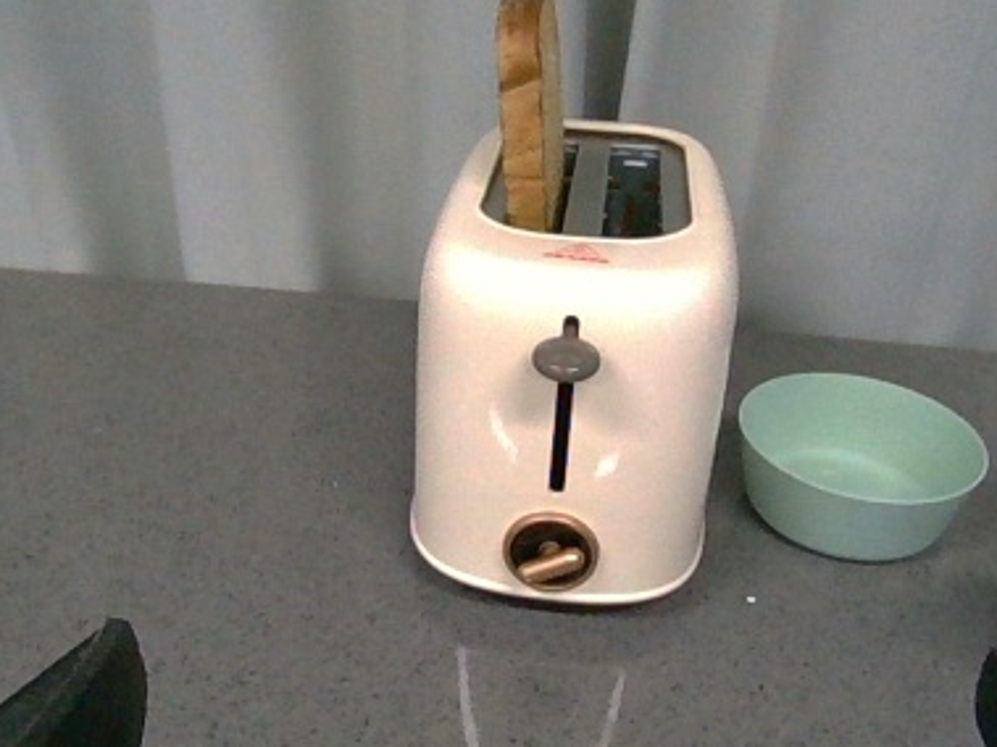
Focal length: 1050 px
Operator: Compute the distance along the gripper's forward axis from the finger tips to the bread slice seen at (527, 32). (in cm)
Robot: 36.2cm.
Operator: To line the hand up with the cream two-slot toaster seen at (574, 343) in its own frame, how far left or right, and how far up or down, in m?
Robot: Right 0.032m, then down 0.085m.
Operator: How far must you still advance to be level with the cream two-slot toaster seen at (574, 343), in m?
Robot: 0.261m.
